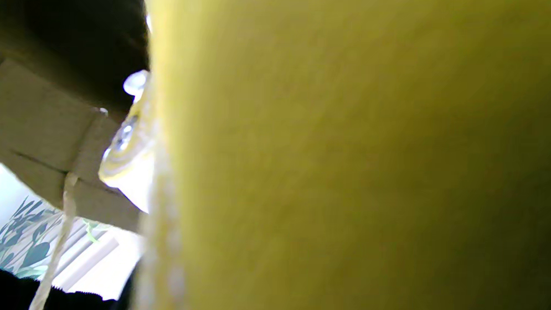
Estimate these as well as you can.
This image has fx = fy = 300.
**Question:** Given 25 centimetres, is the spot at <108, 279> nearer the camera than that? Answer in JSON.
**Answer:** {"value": false}

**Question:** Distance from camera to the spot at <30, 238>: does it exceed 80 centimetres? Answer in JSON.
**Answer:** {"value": false}

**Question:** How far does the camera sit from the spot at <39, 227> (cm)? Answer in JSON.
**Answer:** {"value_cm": 59.7}

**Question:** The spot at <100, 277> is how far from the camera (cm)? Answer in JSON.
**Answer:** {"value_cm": 51.4}

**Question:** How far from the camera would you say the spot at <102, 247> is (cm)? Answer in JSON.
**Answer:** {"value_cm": 54.2}

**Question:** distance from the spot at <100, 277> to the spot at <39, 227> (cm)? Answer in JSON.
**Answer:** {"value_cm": 21.1}

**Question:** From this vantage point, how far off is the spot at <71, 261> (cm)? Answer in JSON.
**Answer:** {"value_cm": 54.1}

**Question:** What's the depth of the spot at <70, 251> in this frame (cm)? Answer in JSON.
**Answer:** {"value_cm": 55.4}

